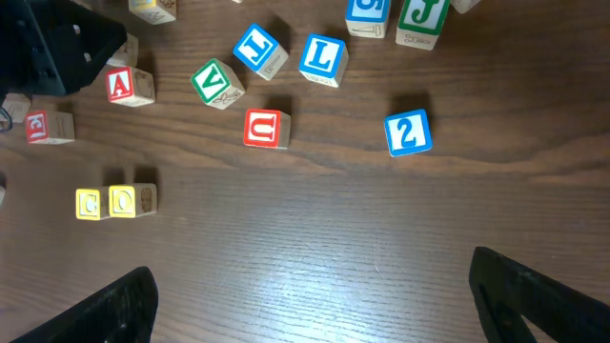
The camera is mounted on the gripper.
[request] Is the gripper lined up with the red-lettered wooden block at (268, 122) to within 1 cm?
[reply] No
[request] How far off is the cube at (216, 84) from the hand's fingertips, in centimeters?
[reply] 21.1 cm
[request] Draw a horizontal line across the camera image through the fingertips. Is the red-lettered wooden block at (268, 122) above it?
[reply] Yes
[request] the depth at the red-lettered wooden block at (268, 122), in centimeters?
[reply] 25.0 cm
